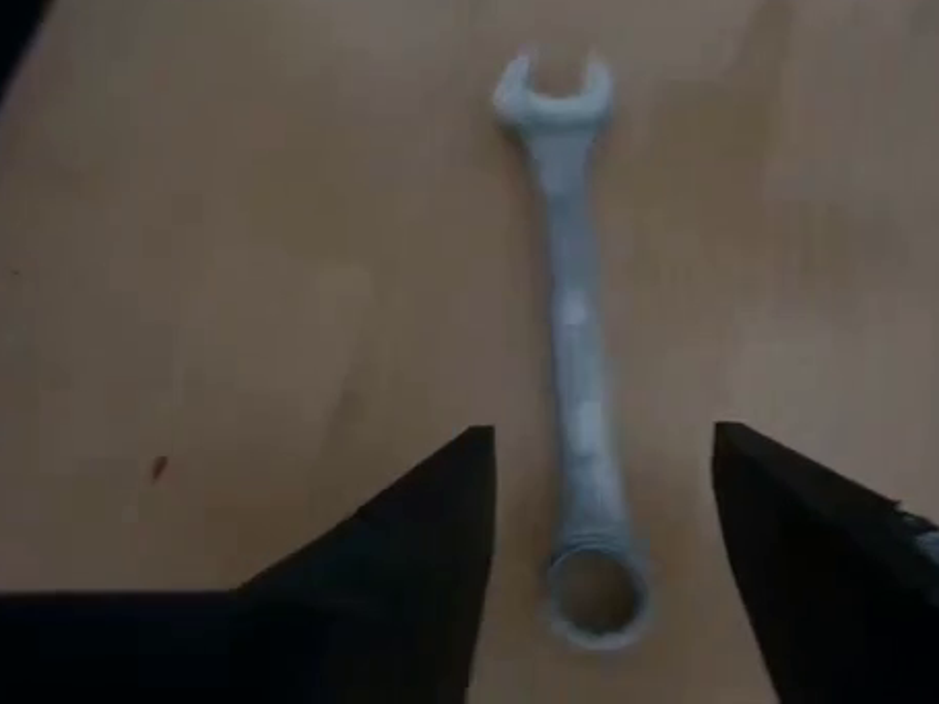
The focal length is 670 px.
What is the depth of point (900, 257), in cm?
15.3
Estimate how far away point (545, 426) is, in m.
0.151
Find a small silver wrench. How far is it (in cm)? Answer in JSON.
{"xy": [572, 354], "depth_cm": 15.5}
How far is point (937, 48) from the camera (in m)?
0.165
